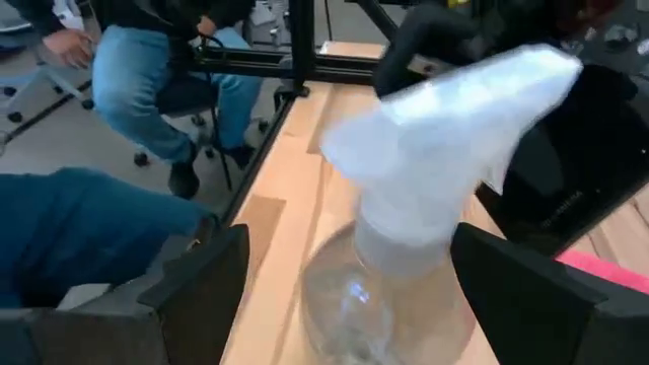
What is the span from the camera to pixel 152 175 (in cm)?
166.8

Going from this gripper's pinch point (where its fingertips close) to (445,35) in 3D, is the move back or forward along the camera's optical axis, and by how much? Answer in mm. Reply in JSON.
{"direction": "forward", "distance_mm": 77}

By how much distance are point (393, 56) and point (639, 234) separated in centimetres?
36.8

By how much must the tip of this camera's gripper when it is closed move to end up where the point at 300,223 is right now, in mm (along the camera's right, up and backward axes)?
(-36, -27, -271)

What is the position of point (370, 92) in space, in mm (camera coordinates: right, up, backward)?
(87, 165, -594)

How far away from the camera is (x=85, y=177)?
0.572m

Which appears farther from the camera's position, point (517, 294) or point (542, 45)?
point (542, 45)

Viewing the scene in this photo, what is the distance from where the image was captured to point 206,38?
0.675 m

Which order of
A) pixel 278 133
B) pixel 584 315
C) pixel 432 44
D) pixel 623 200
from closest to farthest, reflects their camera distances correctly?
pixel 584 315 < pixel 623 200 < pixel 432 44 < pixel 278 133

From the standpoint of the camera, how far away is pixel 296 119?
53.7 cm

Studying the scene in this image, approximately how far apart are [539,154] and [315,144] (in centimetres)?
32.9

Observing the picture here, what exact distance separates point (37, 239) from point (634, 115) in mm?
680

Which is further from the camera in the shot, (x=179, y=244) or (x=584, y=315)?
(x=179, y=244)

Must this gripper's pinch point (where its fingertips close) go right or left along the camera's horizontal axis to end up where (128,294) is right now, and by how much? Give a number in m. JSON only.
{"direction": "left", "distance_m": 0.046}

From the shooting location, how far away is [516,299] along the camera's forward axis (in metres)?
0.075

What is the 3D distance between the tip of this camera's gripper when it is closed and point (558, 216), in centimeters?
14.1

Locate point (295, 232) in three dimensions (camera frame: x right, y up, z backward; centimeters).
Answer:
(-3.0, -5.5, -37.0)

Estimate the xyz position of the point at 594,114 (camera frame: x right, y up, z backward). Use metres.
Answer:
(0.140, 0.036, -0.167)

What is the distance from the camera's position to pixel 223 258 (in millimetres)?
80

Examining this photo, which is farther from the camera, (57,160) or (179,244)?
(57,160)

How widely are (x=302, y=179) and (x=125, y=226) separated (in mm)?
347

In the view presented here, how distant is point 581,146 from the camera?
172 mm

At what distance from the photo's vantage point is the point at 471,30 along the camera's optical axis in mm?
188

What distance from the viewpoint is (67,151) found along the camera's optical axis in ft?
6.009

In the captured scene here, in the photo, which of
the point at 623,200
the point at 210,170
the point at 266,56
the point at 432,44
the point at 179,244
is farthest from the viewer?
the point at 210,170

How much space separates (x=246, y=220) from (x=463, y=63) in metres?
0.277

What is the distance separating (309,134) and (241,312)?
0.286 metres
